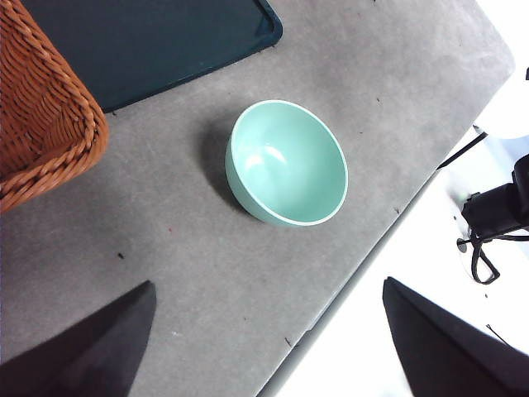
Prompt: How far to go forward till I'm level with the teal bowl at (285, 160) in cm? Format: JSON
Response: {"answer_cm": 27.0}

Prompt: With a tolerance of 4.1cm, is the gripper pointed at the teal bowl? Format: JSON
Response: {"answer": true}

